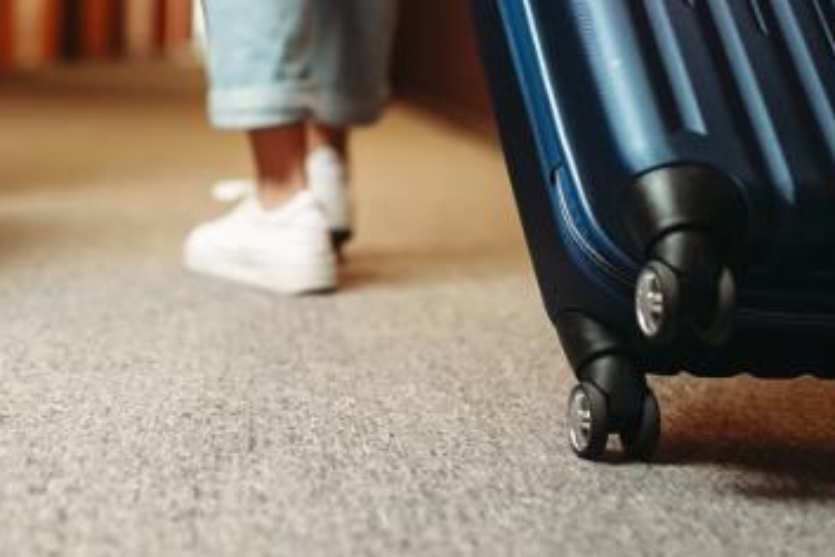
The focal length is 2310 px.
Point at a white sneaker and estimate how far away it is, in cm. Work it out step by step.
Pixel: (265, 244)
Edges: (189, 234), (333, 253)
Apparent size = √((333 - 189)² + (253 - 234)²) = 145 px
Actual size ≈ 15.5 cm
Depth = focal length · actual size / apparent size = 2310 · 15.5 / 145 = 246.9 cm
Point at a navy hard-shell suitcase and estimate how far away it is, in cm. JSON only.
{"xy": [770, 88], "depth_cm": 172.2}
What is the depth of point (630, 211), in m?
1.68
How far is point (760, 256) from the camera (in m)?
1.68
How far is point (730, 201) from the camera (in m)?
1.66
